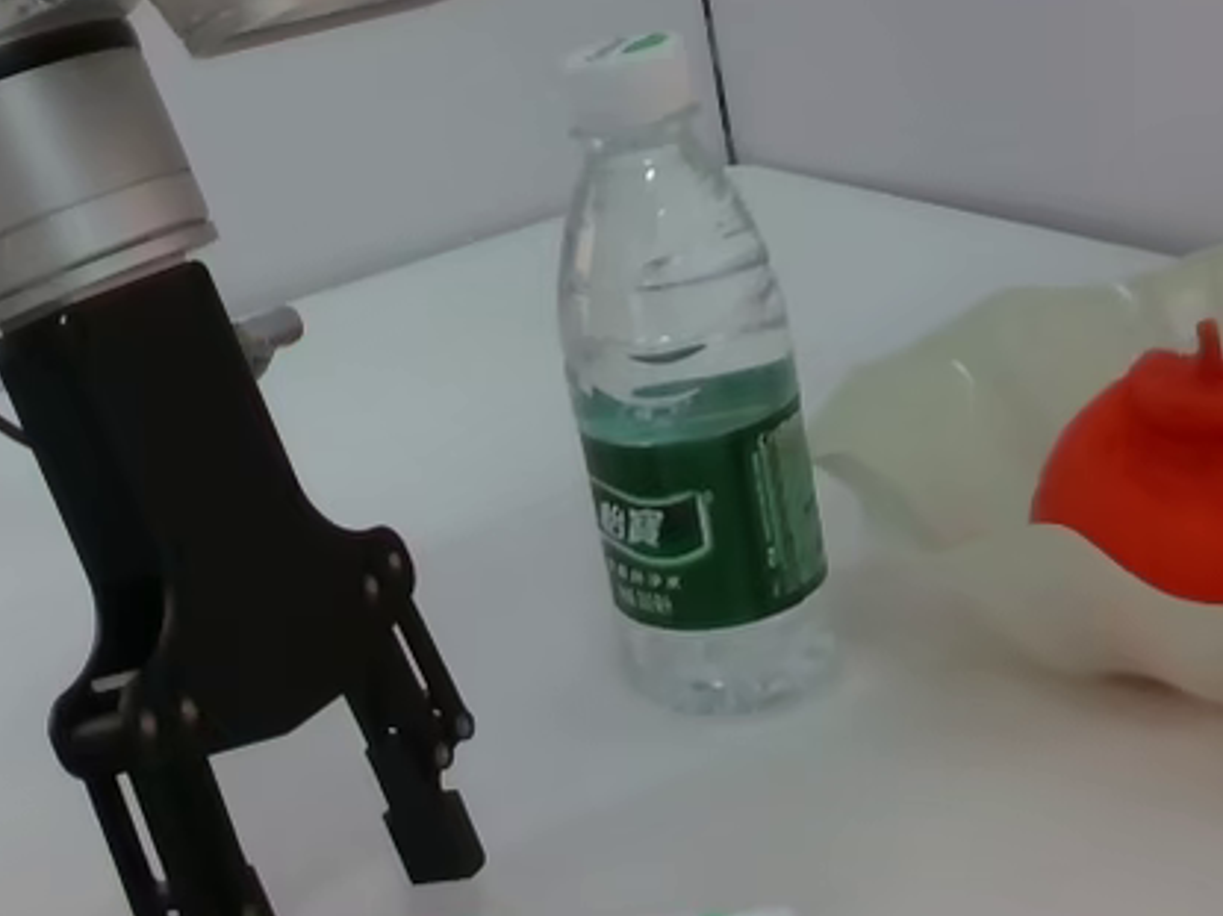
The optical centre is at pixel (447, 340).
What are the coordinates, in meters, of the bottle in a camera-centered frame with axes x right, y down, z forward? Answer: 0.056, -0.005, 0.441
